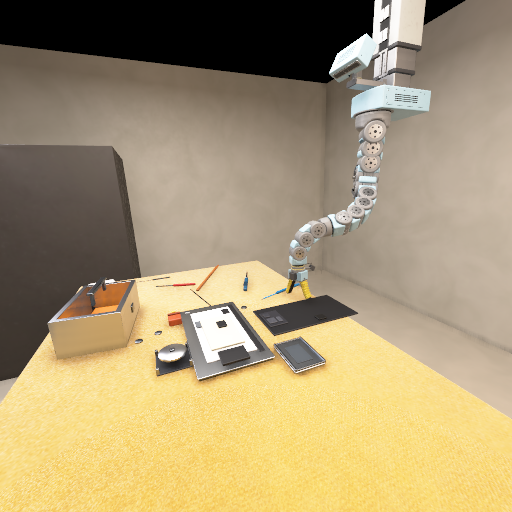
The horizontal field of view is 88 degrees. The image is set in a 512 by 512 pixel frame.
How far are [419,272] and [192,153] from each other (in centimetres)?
272.2

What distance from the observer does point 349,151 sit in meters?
3.224

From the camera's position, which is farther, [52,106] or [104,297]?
[52,106]

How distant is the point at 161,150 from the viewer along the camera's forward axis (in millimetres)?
2893

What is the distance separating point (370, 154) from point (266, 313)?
0.900m

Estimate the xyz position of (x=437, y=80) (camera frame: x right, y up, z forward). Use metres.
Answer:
(1.513, 1.463, 2.193)

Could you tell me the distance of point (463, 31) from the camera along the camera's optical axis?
6.498ft

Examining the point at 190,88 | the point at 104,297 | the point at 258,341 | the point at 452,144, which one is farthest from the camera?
the point at 190,88

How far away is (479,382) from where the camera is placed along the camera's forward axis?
5.590 ft

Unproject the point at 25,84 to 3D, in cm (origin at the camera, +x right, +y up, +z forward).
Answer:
(-207.5, 154.4, 236.7)

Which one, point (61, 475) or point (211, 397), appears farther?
point (211, 397)

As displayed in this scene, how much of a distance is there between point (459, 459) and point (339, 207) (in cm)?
326.1

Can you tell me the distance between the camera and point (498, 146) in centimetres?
187.8

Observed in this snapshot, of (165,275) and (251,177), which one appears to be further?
(251,177)

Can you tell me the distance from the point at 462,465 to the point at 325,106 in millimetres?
3874

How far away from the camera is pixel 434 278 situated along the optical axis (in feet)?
8.010

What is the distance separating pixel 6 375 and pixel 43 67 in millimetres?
2624

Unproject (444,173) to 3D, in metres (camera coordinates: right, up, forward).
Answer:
(1.604, 0.702, 2.239)

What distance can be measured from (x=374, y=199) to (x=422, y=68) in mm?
1937

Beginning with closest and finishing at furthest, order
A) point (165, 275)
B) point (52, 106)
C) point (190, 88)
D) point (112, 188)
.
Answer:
1. point (165, 275)
2. point (112, 188)
3. point (52, 106)
4. point (190, 88)

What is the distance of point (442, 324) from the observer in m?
2.400

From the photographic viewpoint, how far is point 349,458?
1.763 ft

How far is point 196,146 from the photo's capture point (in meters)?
3.018
